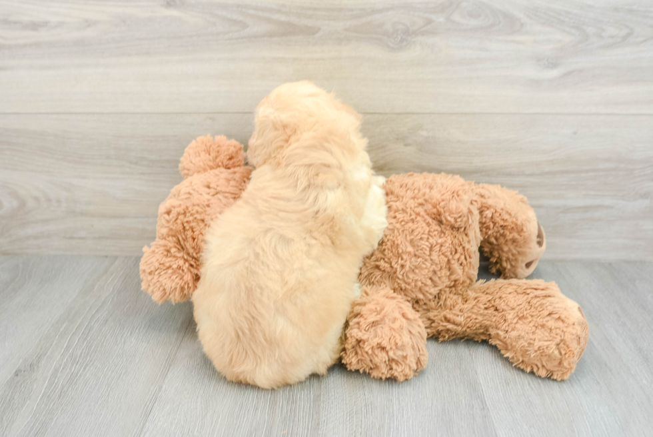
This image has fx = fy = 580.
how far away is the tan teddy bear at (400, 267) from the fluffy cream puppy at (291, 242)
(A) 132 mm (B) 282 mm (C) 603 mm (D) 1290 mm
(A) 132 mm
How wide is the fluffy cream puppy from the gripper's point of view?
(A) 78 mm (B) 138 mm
(B) 138 mm
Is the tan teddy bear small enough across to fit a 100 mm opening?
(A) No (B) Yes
(A) No
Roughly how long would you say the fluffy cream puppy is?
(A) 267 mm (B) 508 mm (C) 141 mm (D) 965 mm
(A) 267 mm
